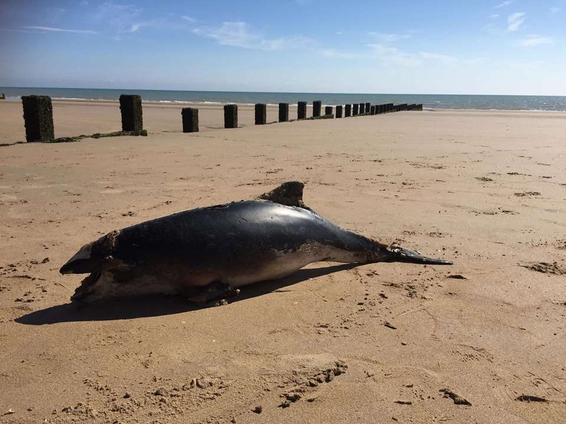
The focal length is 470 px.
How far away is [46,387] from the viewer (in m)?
2.03

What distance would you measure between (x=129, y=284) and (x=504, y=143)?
10.4 m

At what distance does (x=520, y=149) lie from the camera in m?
9.82

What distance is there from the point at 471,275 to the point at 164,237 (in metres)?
2.11

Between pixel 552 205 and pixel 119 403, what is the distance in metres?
4.89

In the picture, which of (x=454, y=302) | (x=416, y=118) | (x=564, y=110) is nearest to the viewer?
(x=454, y=302)

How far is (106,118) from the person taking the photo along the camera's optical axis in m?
18.8

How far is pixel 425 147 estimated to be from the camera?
1021 centimetres

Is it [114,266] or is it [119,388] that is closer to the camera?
[119,388]

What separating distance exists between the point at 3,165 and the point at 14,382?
6277 millimetres

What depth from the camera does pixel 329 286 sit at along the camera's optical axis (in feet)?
10.3

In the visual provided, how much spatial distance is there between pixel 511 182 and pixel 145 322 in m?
5.50

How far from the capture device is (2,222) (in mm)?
4371

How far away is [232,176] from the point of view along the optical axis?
261 inches

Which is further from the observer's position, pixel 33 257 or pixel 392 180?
pixel 392 180

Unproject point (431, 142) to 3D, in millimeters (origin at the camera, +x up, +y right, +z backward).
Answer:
(1674, 3553, -11320)

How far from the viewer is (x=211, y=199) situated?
17.4 feet

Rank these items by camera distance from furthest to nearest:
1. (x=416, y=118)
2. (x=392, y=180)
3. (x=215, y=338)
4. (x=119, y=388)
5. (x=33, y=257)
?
(x=416, y=118), (x=392, y=180), (x=33, y=257), (x=215, y=338), (x=119, y=388)

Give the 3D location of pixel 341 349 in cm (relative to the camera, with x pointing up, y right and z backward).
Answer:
(-68, 29, -235)

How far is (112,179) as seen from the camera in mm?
6371

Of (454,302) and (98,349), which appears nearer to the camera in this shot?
(98,349)

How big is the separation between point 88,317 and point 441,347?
6.27 ft

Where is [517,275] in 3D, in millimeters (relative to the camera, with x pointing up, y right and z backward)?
(-443, 1636, -3299)
